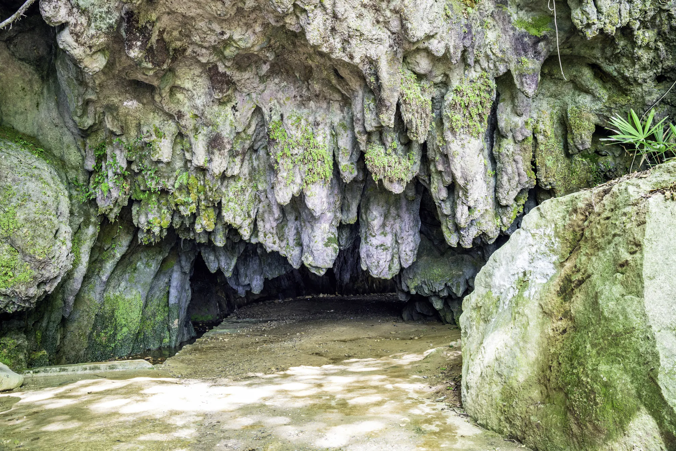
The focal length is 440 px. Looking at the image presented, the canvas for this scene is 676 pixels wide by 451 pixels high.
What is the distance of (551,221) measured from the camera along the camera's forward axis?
4531 millimetres

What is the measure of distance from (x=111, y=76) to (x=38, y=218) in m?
3.07

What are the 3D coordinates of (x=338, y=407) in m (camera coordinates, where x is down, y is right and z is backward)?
(2.21, 0.01, -5.32)

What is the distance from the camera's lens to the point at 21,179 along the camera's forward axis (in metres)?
8.24

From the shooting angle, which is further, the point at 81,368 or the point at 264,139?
the point at 264,139

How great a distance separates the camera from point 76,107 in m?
8.99

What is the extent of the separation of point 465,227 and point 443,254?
7.73ft

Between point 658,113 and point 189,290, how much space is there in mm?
13289

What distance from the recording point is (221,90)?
9.28 m

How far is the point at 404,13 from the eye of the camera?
303 inches

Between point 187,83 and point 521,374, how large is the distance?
8150 mm

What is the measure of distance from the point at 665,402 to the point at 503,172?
7.40 metres

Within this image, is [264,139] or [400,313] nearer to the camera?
[264,139]

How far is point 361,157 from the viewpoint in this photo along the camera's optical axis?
10320mm

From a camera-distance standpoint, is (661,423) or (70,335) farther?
(70,335)

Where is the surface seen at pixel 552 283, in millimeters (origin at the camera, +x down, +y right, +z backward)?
(565, 2092, -4285)

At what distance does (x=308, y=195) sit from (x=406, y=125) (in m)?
2.68

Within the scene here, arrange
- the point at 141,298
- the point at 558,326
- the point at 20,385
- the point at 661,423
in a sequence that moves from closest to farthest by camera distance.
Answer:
the point at 661,423
the point at 558,326
the point at 20,385
the point at 141,298

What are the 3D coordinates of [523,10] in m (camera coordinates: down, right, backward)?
(-4.37, 3.78, -8.94)

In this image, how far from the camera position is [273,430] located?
4.64 meters

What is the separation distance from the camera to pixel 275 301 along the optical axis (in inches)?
765

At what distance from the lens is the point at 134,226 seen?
11.3 metres

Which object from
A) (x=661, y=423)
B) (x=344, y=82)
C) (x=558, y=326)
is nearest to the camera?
(x=661, y=423)
